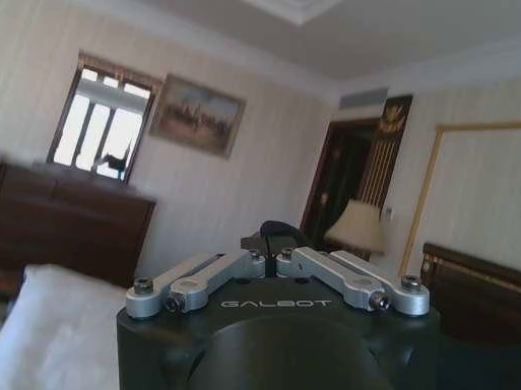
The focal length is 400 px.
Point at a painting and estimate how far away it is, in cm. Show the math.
Pixel: (197, 114)
Endpoints: (159, 103), (237, 129)
Size in the image = sqrt((237 - 159)^2 + (129 - 103)^2) = 82 px
Physical size: about 77.2 cm
Depth = focal length * physical size / size in the image = 400 * 77.2 / 82 = 376.6 cm
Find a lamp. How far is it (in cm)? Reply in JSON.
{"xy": [355, 224], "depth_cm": 275.5}
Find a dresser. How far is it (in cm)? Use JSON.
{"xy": [58, 216], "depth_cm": 295.2}
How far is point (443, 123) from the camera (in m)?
2.716
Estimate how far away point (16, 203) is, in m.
2.865
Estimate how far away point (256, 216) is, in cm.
395.5
